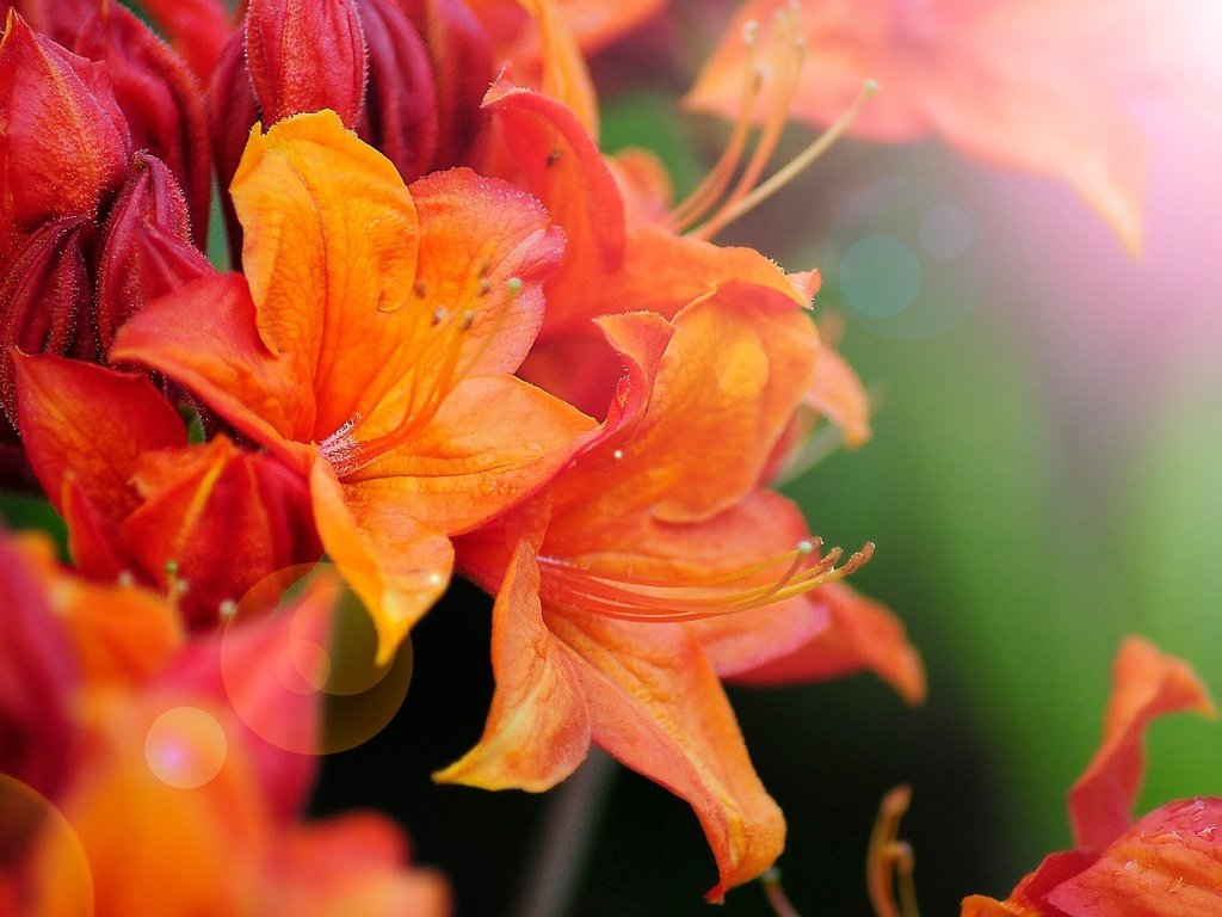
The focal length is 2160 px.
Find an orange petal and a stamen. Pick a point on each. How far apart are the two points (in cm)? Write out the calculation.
Orange petal: at (326, 258), depth: about 21.0 cm
Stamen: at (701, 591), depth: about 24.0 cm
Gap in the image plane: about 5.1 cm
Depth gap = 24.0 - 21.0 = 3.0 cm
Total distance = sqrt(gap in the image plane^2 + depth gap^2) = sqrt(5.1^2 + 3.0^2) = 5.9 cm
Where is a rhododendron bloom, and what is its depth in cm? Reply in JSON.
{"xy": [659, 574], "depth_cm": 23.5}
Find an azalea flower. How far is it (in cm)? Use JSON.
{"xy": [375, 351], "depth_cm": 21.7}
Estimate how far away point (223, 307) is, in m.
0.203
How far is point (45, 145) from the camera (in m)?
0.206
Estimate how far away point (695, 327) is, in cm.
22.3
